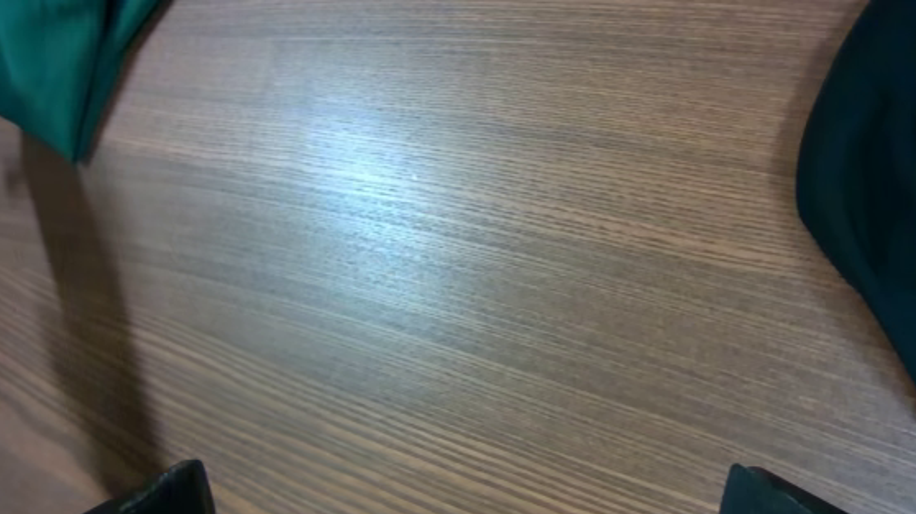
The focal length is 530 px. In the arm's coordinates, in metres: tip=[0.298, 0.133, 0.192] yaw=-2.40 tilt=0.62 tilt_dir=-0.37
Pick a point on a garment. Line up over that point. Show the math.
Garment: pixel (905, 142)
Going straight down, the gripper lands at: (595, 403)
Error right in the picture ≈ 0.134 m
Error up in the picture ≈ 0.114 m
Picture right, in the arm's axes = (cos(yaw), sin(yaw)) = (cos(-2.40), sin(-2.40)) = (-0.737, -0.675)
Picture up, in the arm's axes = (-sin(yaw), cos(yaw)) = (0.675, -0.737)
Move = error right · picture right + error up · picture up = 0.134 · (-0.737, -0.675) + 0.114 · (0.675, -0.737) = (-0.022, -0.174) m
Goal = tip + move = (0.298, 0.133) + (-0.022, -0.174) = (0.276, -0.041) m
Distance to move = √((-0.022)² + (-0.174)²) = 0.175 m
Lined up already (within 0.02 m)? 0.175 ≥ 0.02, so no
